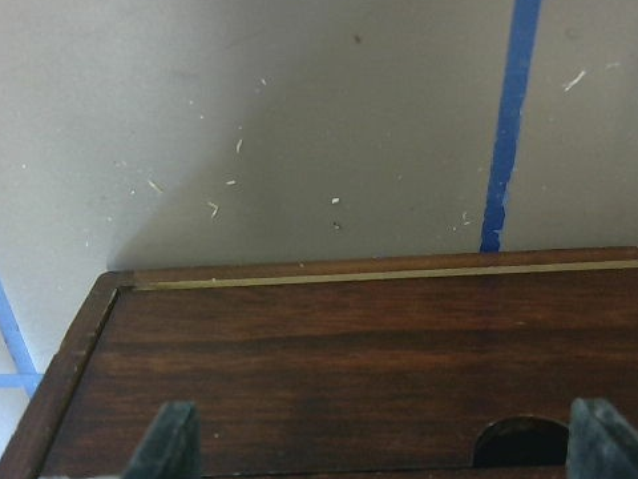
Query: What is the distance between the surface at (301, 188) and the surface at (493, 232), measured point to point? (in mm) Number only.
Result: 90
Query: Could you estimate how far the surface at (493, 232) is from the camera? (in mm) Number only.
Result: 281
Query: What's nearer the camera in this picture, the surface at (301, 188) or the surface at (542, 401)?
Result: surface at (542, 401)
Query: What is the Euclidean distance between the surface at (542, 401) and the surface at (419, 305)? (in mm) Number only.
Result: 65
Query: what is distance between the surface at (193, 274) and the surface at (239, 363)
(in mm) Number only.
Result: 64
